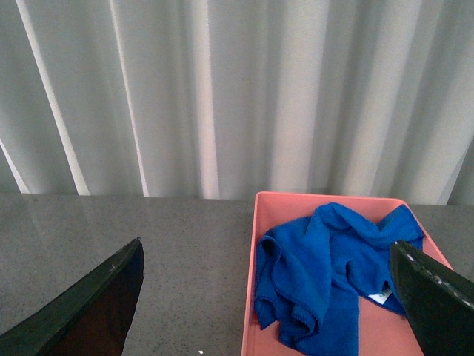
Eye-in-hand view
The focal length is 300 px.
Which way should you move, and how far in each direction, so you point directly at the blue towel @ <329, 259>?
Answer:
Right by 126 millimetres; down by 243 millimetres.
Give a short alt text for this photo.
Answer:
Crumpled blue cloth in a pink tray
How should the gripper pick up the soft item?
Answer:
Pinch a raised fold of the cloth from above and lift it slowly, without catching the tray.
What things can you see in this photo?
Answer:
A crumpled blue cloth in a shallow pink tray on a dark grey surface, a pale curtain or panel behind, and two black gripper fingers.
